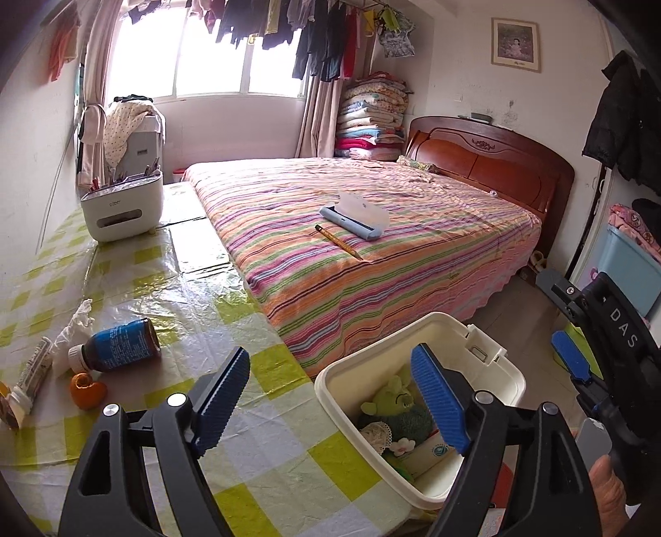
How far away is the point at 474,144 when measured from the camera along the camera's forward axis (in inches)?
68.50

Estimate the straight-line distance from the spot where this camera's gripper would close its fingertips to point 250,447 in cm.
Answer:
11.7

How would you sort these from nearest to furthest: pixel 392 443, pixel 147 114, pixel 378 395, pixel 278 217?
pixel 392 443 → pixel 378 395 → pixel 278 217 → pixel 147 114

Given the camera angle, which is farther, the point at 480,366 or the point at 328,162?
the point at 328,162

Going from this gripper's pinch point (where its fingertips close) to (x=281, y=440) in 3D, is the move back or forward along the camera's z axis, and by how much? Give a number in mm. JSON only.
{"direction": "forward", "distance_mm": 39}

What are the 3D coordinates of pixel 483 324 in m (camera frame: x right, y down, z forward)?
(0.717, 0.203, 1.025)

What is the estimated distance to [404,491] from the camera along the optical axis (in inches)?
5.27

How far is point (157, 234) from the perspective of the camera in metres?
0.451

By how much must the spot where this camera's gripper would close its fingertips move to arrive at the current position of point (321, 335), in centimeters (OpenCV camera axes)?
(-1.3, 4.5, 23.5)

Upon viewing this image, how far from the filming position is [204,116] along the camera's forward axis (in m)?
1.932

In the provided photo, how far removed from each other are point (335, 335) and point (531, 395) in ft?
3.094

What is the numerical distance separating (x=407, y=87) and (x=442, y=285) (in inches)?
106.48

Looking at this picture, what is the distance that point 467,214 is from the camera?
84.8 centimetres

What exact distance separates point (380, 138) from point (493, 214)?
66.70 inches

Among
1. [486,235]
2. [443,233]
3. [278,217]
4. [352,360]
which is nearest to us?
[352,360]

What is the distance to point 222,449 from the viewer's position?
15.3cm

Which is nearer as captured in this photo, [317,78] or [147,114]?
[147,114]

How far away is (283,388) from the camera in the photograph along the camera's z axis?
21.4 centimetres

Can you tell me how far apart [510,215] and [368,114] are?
178.3 centimetres

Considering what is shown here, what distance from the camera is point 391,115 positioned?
2248mm

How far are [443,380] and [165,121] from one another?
281.1 centimetres

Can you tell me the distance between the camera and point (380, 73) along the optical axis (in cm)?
204.6

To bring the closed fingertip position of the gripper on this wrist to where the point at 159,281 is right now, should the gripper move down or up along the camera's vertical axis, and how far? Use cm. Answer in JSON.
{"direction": "up", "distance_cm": 3.4}

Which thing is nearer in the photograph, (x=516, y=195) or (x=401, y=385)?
(x=401, y=385)

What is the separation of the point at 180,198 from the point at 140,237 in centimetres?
29.8

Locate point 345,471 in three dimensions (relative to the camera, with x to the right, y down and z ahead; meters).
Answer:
(0.011, 0.144, 0.152)

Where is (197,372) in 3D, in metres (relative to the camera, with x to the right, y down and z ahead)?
(-0.129, 0.089, 0.210)
